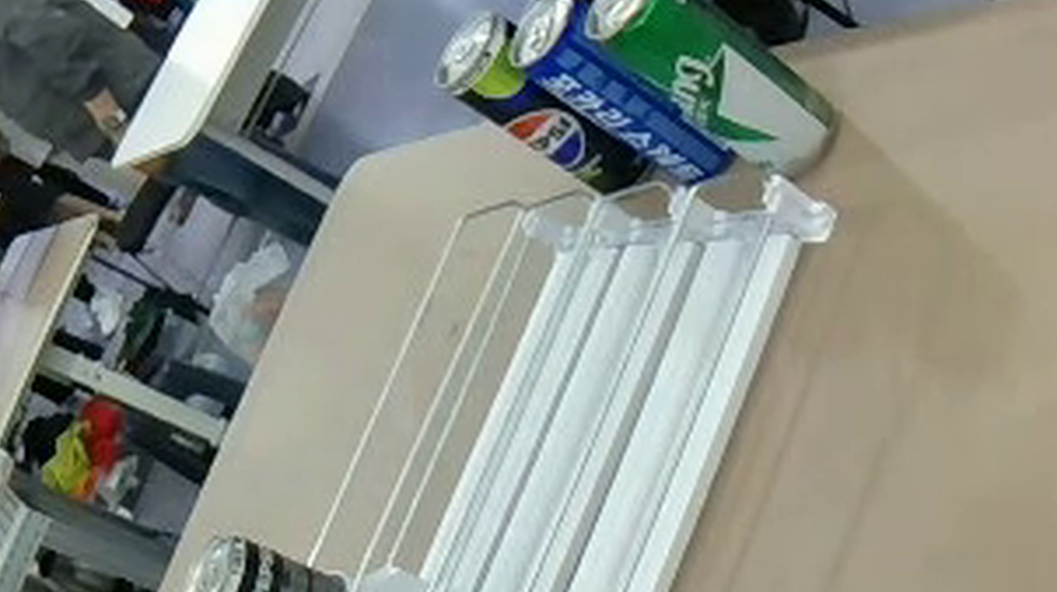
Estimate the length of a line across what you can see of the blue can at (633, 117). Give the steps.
Physical span ≈ 13.6 cm
Edges: (525, 13), (699, 180)
Apparent span = √((699 − 525)² + (180 − 13)²) = 241 px
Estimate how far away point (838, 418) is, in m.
0.545
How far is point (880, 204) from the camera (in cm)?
57.3
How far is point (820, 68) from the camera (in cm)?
65.2
